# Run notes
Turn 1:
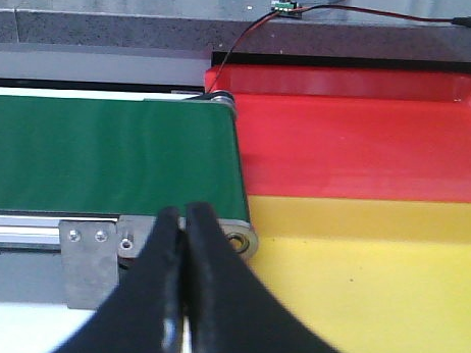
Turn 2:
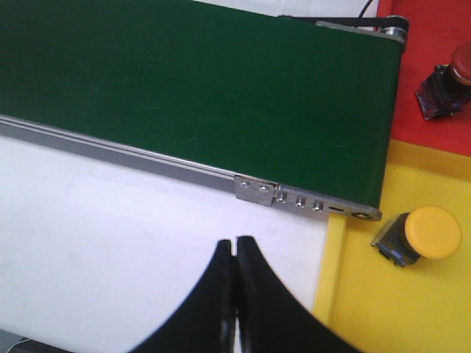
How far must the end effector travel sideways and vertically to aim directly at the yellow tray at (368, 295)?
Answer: That's 11.1 centimeters right and 14.1 centimeters down.
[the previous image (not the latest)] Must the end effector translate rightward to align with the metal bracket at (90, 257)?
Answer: Nope.
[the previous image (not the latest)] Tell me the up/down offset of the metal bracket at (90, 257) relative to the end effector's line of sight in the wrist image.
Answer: That's 11.7 centimeters down, gripper frame.
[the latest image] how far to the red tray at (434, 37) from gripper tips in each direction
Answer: Should be 21.3 centimeters right, 6.4 centimeters up and 32.4 centimeters forward.
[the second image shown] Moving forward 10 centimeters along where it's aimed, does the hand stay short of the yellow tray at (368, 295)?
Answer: Yep.
